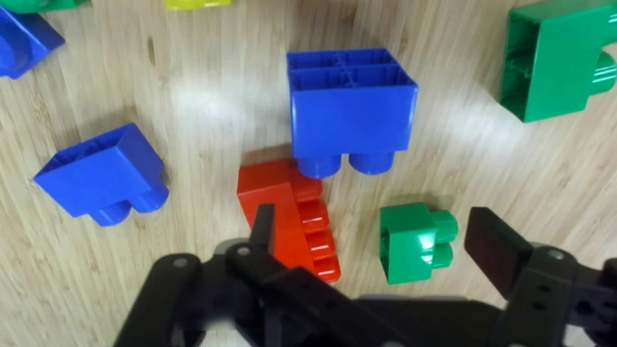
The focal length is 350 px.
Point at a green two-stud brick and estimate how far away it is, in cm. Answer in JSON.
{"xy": [407, 246], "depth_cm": 28.3}
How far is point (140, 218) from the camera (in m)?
0.292
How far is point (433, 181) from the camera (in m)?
0.286
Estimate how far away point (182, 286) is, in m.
0.096
